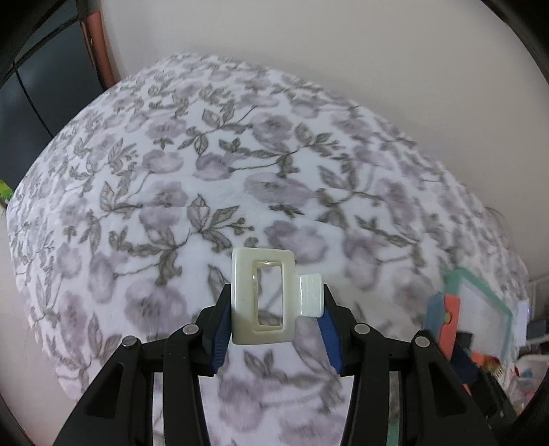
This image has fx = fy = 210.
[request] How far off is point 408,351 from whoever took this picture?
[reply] 6.1cm, roughly.
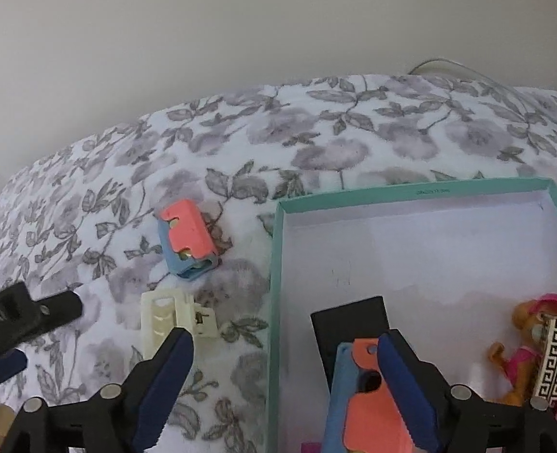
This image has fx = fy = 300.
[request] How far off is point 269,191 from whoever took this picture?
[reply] 25.6cm, roughly.
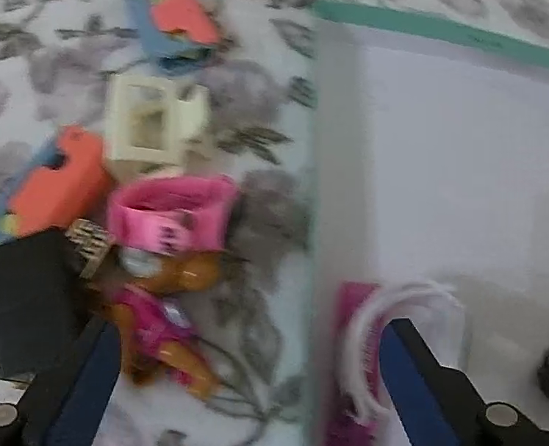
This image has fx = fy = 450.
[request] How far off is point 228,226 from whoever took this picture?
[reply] 20.9cm, roughly.
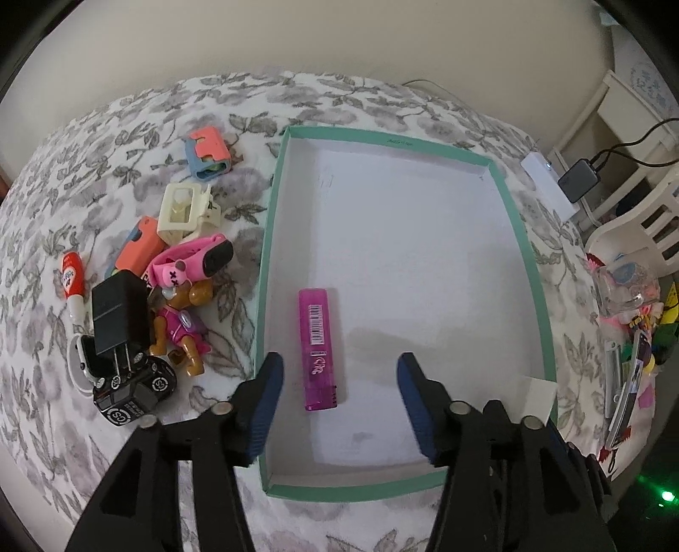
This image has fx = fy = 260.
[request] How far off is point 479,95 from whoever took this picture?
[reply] 32.8cm, roughly.
